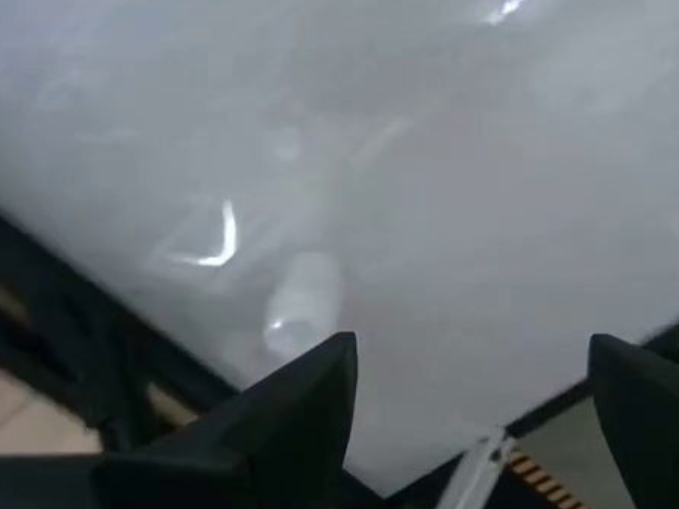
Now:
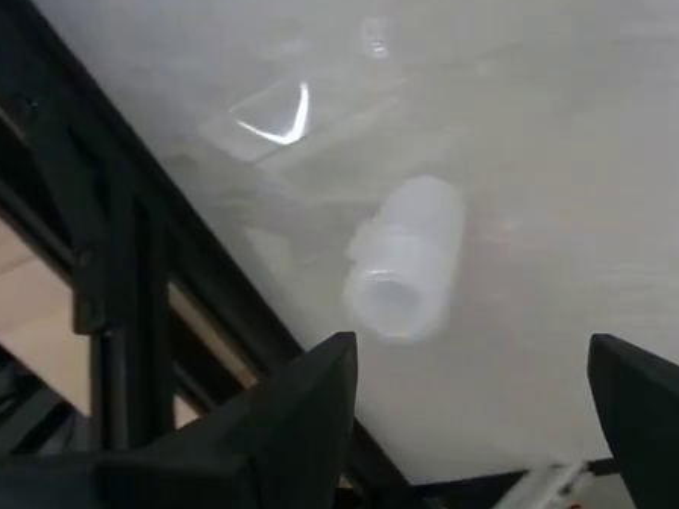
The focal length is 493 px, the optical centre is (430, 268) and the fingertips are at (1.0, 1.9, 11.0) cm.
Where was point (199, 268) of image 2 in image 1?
[168, 367]
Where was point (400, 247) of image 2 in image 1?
[293, 302]
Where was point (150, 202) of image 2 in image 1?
[123, 330]
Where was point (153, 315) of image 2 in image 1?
[140, 405]
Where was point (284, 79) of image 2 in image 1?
[205, 205]
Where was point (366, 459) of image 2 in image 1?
[340, 487]
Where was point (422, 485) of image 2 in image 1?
[391, 495]
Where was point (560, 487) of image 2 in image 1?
[489, 455]
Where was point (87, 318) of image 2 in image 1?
[92, 416]
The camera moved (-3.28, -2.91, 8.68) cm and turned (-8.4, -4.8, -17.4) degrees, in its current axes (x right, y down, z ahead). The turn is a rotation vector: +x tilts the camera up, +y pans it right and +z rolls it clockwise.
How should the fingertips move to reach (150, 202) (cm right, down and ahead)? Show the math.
In image 1: (123, 330)
Lens distortion: small, but there's too little parallax to triangulate reliably
Depth by eye ≈ 21.6 cm
Right of the camera = (x - centre x) × depth / focal length = (150 - 430) × 21.6 / 493 = -12.3 cm
Down from the camera = (y - centre y) × depth / focal length = (202 - 268) × 21.6 / 493 = -2.9 cm
Offset = (right, down, depth) - fingertips = (-12.3, -2.9, 21.6) - (1.0, 1.9, 11.0) = (-13.3, -4.8, 10.6) cm
Between the fingers? no
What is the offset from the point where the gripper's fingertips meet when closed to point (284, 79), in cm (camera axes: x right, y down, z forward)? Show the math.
In image 1: (205, 205)
Lens distortion: too large to triangulate
Depth by eye ≈ 19.1 cm
Right of the camera = (x - centre x) × depth / focal length = (284 - 430) × 19.1 / 493 = -5.7 cm
Down from the camera = (y - centre y) × depth / focal length = (79 - 268) × 19.1 / 493 = -7.3 cm
Offset = (right, down, depth) - fingertips = (-5.7, -7.3, 19.1) - (1.0, 1.9, 11.0) = (-6.7, -9.2, 8.1) cm
Between the fingers? no
